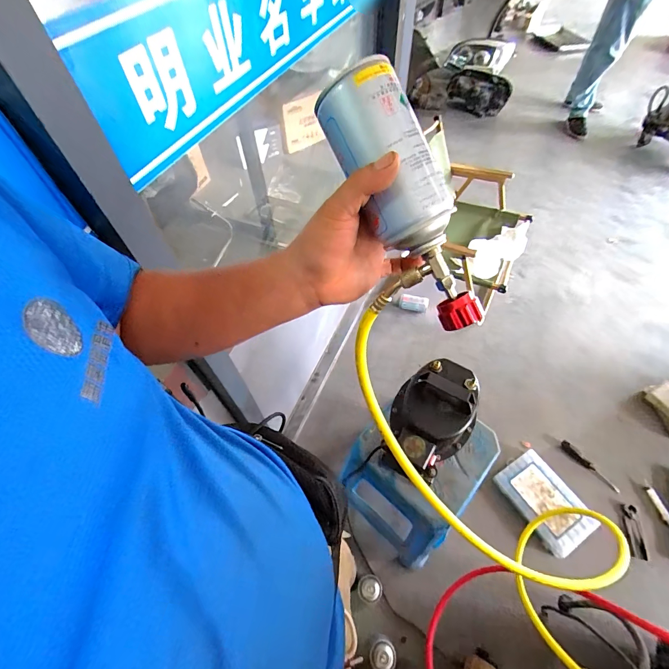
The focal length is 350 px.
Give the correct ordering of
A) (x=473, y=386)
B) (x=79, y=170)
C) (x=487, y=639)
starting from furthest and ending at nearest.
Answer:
(x=487, y=639) > (x=473, y=386) > (x=79, y=170)

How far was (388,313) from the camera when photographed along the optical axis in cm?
167.7

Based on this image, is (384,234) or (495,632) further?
(495,632)

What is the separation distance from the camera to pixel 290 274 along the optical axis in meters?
0.280

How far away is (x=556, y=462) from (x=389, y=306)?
92.0 cm

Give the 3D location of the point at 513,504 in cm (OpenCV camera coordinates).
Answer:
(58.6, 55.5, 114.7)

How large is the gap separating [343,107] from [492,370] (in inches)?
58.68

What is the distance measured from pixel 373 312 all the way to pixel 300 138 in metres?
2.693

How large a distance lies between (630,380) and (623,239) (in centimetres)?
96.1

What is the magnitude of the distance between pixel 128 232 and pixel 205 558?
0.318 metres

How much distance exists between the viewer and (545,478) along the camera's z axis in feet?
3.910

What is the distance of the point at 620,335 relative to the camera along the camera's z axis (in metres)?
1.550

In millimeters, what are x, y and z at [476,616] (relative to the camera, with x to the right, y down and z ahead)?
(438, 871, 1085)

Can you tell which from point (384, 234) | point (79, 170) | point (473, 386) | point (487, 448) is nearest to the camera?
point (384, 234)

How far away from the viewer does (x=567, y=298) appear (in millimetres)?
1691

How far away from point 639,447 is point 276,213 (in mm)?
1757

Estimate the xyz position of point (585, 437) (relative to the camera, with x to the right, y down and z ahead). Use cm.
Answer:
(94.8, 38.8, 132.7)

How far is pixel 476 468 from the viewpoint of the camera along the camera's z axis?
775 millimetres

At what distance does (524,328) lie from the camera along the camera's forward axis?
1.633 metres

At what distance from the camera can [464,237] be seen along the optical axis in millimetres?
1724

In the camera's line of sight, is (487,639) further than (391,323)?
No

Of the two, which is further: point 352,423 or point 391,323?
point 391,323

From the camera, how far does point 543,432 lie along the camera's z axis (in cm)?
135.7
